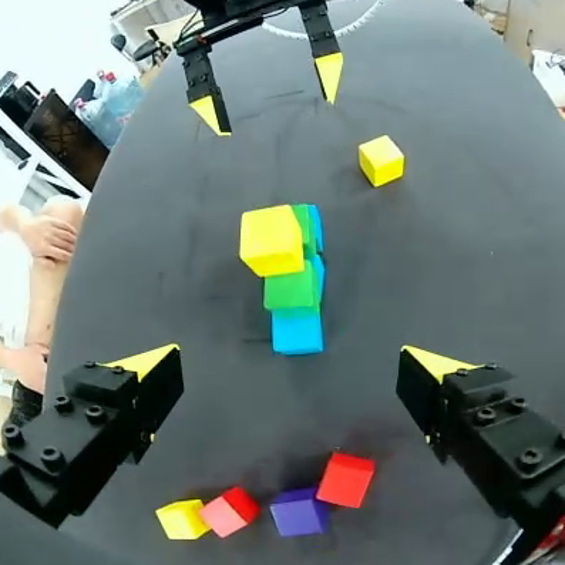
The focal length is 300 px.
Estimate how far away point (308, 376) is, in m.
0.209
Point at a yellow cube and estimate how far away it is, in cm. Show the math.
Position in the image: (380, 155)
Opposite edges: (372, 139), (390, 180)
Size in the image = sqrt((390 - 372)^2 + (180 - 139)^2) = 45 px
Physical size ≈ 4.0 cm
Distance = focal length * physical size / size in the image = 300 * 4.0 / 45 = 26.7 cm
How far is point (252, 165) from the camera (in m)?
0.317
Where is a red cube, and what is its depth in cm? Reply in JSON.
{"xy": [349, 473], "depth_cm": 14.4}
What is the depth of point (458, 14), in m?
0.389
